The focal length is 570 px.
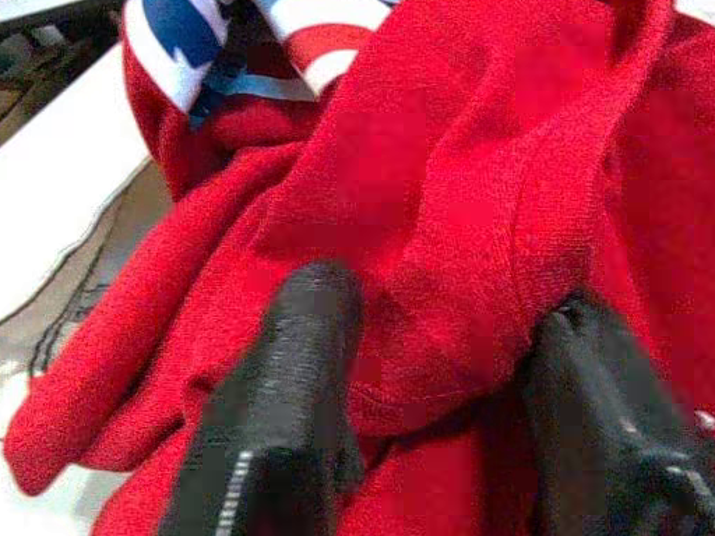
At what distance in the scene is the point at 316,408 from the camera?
2.46 inches

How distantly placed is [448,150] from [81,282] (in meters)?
0.170

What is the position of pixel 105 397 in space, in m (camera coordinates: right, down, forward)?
(-0.057, 0.029, 0.132)

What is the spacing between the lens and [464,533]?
0.319 ft

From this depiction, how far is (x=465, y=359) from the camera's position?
0.083 m

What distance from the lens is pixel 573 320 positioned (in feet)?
0.250

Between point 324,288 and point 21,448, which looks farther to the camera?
point 21,448

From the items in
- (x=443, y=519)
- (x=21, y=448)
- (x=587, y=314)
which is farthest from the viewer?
(x=21, y=448)

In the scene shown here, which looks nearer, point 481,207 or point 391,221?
point 481,207

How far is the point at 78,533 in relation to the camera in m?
0.202

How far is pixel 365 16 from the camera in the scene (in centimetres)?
11.5

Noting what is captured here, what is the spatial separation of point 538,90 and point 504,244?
38mm

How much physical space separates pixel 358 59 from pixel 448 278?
1.88 inches

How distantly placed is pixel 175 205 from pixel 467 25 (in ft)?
0.258

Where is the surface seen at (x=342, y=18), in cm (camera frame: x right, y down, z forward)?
(-0.3, -5.1, 11.3)

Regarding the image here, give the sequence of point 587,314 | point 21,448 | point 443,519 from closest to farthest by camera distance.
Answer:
point 587,314, point 443,519, point 21,448

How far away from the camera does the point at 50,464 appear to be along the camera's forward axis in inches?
5.15

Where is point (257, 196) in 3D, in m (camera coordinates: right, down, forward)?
(-0.022, -0.016, 0.128)

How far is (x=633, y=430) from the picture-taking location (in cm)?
5.9

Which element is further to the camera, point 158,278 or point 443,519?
point 158,278

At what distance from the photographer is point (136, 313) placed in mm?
132

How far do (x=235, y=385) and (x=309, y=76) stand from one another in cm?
6.7
